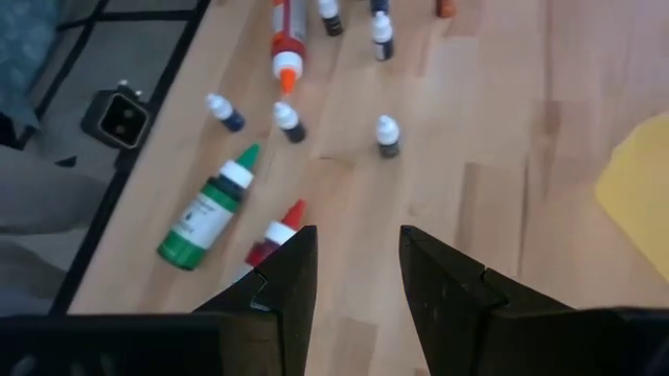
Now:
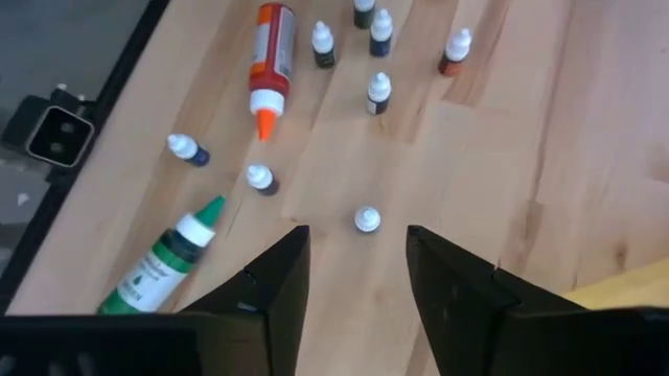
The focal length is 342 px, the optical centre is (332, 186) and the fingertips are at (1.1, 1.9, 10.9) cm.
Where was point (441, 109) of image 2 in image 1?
[444, 43]
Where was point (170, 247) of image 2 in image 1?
[216, 184]
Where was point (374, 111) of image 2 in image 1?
[382, 56]
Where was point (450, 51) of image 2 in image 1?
out of view
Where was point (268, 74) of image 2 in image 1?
[285, 39]
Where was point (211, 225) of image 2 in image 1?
[250, 167]
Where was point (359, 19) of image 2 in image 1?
out of view
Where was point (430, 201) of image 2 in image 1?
[447, 120]
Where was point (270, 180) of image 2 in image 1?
[296, 118]
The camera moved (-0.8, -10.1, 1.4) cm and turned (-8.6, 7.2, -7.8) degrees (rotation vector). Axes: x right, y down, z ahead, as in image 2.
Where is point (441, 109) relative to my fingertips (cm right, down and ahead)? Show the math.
Same point in image 1: (444, 43)
Lens distortion: small
Without the rotation = (444, 43) rotated by (8.6, -7.2, 7.8) degrees = (427, 0)
Disparity in y = 0 - 109 = -109 px
Pixels from centre = 0 - 186 = -186 px
Depth = (focal length × move down - pixels from centre × move ahead) / disparity = (342 × (-10.1) - (-186) × 1.4) / (-109) = (-3454.2 - (-260.4)) / (-109) = -3193.8 / (-109) = 29.3 cm
Right of the camera = (x - centre x) × depth / focal length = (441 - 332) × 29.3 / 342 = 9.3 cm
Down from the camera = (y - centre y) × depth / focal length = (109 - 186) × 29.3 / 342 = -6.6 cm
From the fingertips = (right, down, depth) - fingertips = (9.3, -6.6, 29.3) - (1.1, 1.9, 10.9) = (8.2, -8.5, 18.4) cm
Between the fingers? no
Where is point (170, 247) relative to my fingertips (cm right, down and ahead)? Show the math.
Same point in image 1: (216, 184)
Lens distortion: small
Without the rotation = (216, 184) rotated by (8.6, -7.2, 7.8) degrees = (168, 111)
Disparity in y = 111 - 247 = -136 px
Pixels from centre = 111 - 186 = -75 px
Depth = (focal length × move down - pixels from centre × move ahead) / disparity = (342 × (-10.1) - (-75) × 1.4) / (-136) = (-3454.2 - (-105)) / (-136) = -3349.2 / (-136) = 24.6 cm
Right of the camera = (x - centre x) × depth / focal length = (170 - 332) × 24.6 / 342 = -11.7 cm
Down from the camera = (y - centre y) × depth / focal length = (247 - 186) × 24.6 / 342 = 4.4 cm
From the fingertips = (right, down, depth) - fingertips = (-11.7, 4.4, 24.6) - (1.1, 1.9, 10.9) = (-12.8, 2.5, 13.7) cm
Between the fingers? no
